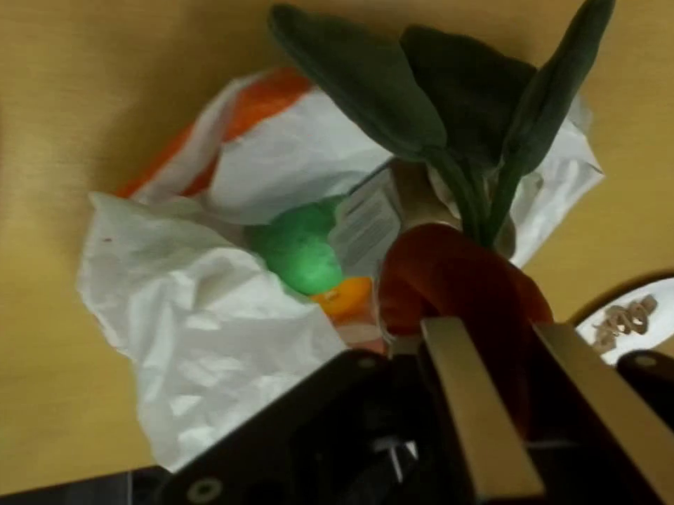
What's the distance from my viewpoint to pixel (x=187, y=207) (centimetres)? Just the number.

33

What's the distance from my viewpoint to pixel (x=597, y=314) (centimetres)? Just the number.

69

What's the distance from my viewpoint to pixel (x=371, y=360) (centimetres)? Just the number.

12

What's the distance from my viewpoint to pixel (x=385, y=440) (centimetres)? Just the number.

12

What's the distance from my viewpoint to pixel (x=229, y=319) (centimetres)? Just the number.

32

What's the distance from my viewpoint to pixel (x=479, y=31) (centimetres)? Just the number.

35

